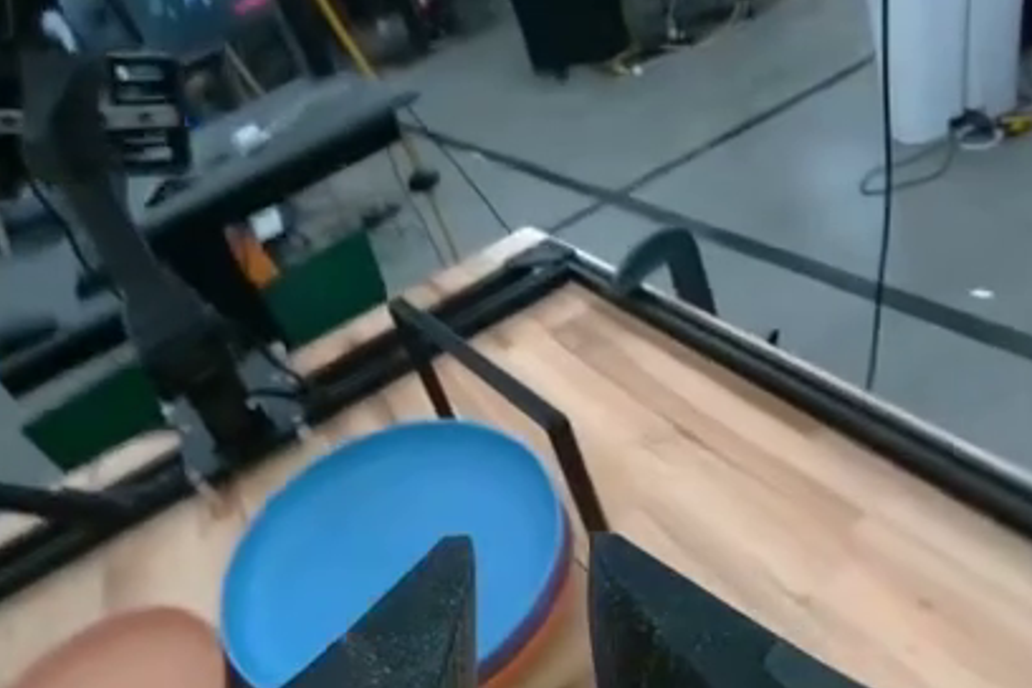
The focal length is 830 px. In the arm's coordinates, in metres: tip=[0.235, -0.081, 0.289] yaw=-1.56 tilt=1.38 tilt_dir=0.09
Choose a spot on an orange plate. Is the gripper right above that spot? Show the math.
Orange plate: at (127, 684)
Spot straight below the gripper: below the image
Offset right in the image ~ -0.299 m
Offset up in the image ~ 0.239 m
Image right, in the arm's axes = (cos(yaw), sin(yaw)) = (cos(-1.56), sin(-1.56)) = (0.011, -1.000)
Image up, in the arm's axes = (-sin(yaw), cos(yaw)) = (1.000, 0.011)
Move = offset right * image right + offset up * image up = -0.299 * (0.011, -1.000) + 0.239 * (1.000, 0.011) = (0.236, 0.302) m
Target = tip + move = (0.235, -0.081) + (0.236, 0.302) = (0.471, 0.221) m
Length of the move = sqrt(0.236**2 + 0.302**2) = 0.383 m
Lined up (within 0.02 m)? 0.383 >= 0.02, so no
